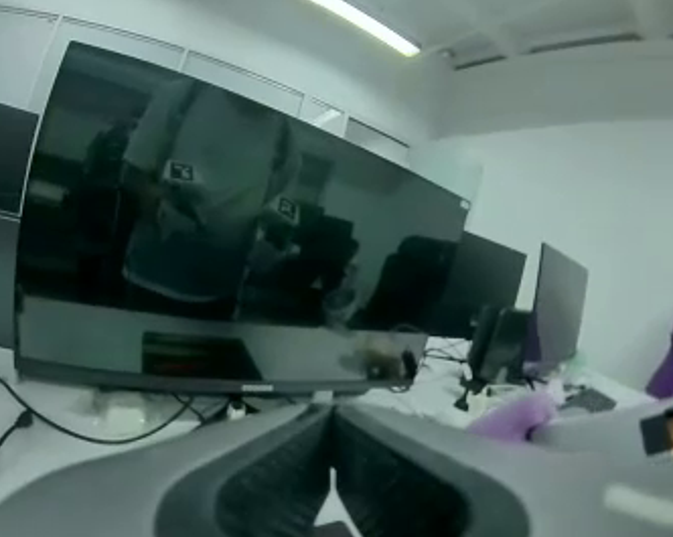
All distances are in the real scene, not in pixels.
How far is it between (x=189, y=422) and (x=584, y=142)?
3.346 meters

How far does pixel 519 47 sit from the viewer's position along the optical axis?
2.755 metres

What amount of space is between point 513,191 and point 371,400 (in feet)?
9.321

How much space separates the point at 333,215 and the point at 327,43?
3.291 m

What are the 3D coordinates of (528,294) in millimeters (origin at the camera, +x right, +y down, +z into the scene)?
(1677, 241, 2450)

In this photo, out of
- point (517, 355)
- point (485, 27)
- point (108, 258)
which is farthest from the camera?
point (485, 27)

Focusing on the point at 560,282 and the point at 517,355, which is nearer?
the point at 560,282

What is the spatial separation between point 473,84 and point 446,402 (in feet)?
12.834

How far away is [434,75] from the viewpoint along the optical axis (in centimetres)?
348.8

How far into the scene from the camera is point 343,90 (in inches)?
117.44

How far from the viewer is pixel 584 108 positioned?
7.286ft

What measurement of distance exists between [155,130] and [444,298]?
0.901 metres

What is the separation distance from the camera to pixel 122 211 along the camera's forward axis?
0.273 meters

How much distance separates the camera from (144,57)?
6.645ft

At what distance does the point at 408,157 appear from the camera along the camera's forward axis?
12.122 ft

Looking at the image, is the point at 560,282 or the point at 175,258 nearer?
the point at 175,258

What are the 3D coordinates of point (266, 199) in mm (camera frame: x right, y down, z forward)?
(-82, -81, 349)

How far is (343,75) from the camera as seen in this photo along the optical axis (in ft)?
9.641

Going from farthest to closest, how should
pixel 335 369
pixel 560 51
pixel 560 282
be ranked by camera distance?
pixel 560 51, pixel 560 282, pixel 335 369

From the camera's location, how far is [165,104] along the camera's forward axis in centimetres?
26.7

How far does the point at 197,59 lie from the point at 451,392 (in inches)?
121.79

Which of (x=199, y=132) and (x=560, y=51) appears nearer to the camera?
(x=199, y=132)

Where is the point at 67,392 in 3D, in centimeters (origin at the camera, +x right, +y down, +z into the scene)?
(-41.9, 20.0, 36.8)
